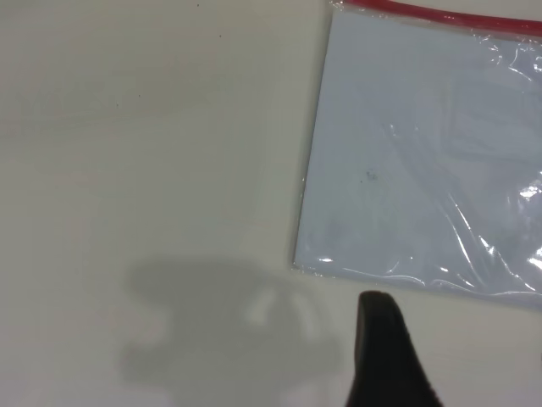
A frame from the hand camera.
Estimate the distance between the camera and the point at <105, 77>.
41.8 cm
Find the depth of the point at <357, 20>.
44.6 cm
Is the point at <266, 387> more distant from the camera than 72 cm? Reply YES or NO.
NO
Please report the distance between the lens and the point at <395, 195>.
42.0 cm
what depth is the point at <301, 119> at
42.6 cm
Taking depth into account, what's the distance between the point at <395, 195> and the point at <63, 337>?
27.4 cm
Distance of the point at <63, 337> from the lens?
37.8 cm
